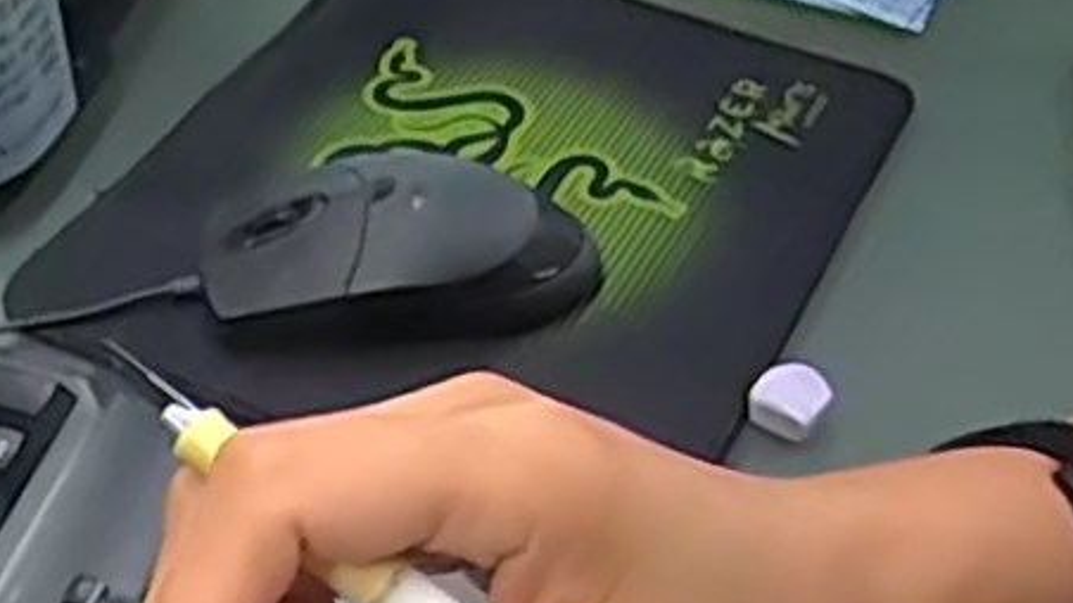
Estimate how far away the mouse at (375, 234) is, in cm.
42.1
